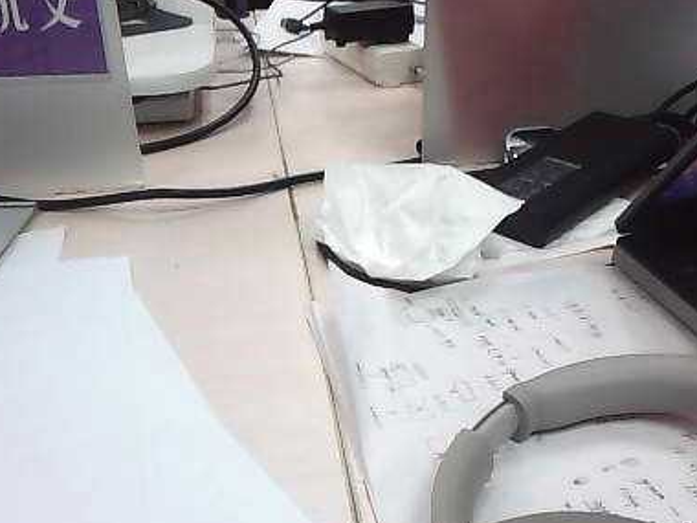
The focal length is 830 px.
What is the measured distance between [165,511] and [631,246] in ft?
0.96

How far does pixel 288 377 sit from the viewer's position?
0.40m

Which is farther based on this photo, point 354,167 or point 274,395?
point 354,167

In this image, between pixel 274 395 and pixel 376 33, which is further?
pixel 376 33

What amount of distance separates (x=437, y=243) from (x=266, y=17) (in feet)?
2.40

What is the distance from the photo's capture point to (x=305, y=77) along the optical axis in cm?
86.7

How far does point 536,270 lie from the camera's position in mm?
485

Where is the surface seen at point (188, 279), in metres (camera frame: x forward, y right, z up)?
(0.487, -0.093, -0.011)

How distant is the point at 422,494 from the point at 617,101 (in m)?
0.42

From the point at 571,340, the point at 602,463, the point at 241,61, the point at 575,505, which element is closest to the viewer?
the point at 575,505

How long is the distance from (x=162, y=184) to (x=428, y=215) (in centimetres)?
24.0

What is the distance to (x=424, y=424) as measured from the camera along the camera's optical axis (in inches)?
14.23

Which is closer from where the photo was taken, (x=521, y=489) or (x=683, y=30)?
(x=521, y=489)

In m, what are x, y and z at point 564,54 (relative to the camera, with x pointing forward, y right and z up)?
(0.611, 0.157, 0.151)

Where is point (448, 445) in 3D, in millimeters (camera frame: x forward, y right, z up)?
(350, 42, -78)

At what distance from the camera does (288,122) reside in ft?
2.44

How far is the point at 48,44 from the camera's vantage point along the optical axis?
0.56 m

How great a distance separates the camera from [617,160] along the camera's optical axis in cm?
56.2

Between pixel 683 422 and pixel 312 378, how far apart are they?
0.17 m

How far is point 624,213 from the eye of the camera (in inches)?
18.16

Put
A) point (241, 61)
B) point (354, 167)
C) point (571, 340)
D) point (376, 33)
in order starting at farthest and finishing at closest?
point (241, 61), point (376, 33), point (354, 167), point (571, 340)

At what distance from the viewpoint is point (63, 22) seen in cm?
55.0

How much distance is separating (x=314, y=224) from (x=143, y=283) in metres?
0.12
